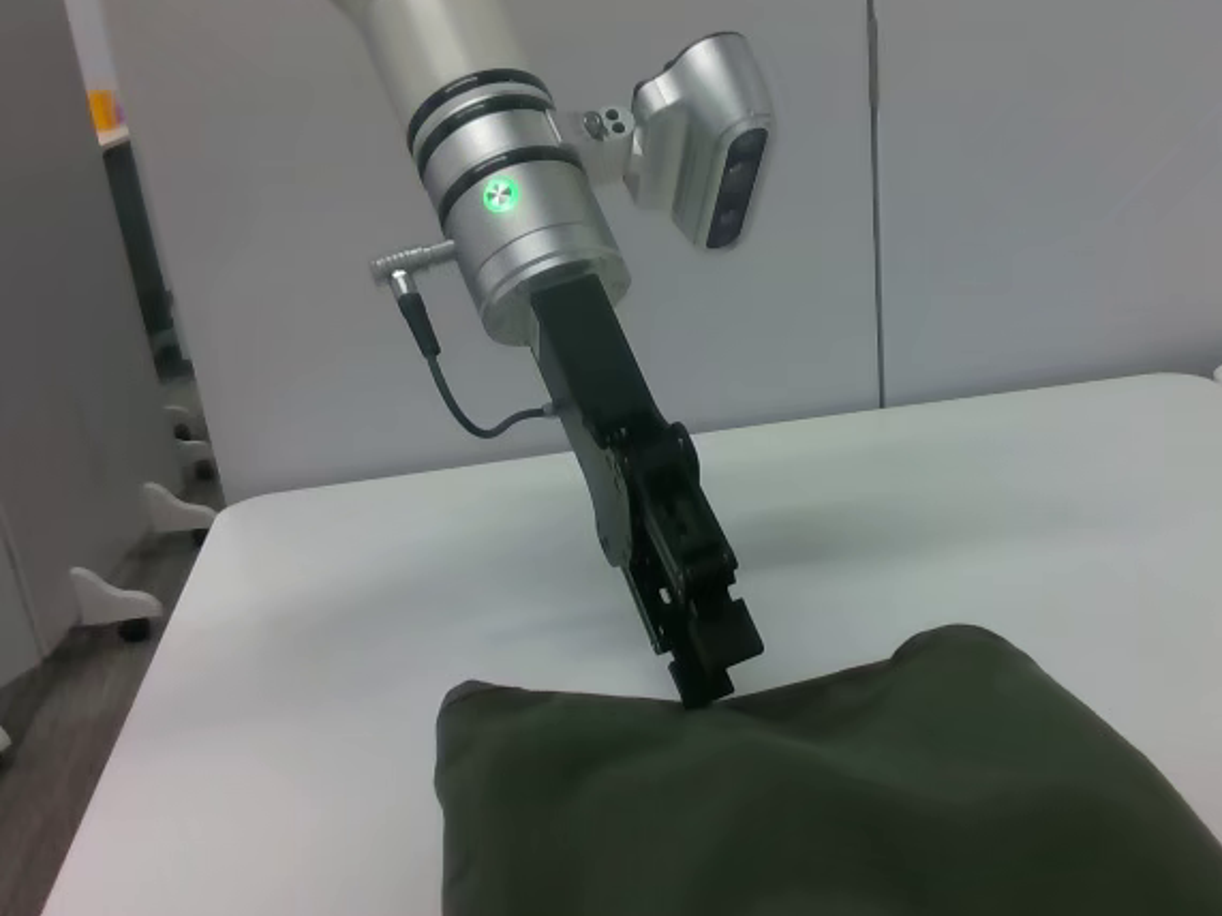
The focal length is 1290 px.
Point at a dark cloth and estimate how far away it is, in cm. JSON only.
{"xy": [921, 814], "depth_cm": 38.5}
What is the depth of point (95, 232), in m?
2.421
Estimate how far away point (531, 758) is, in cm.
42.1
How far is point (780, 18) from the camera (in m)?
0.717
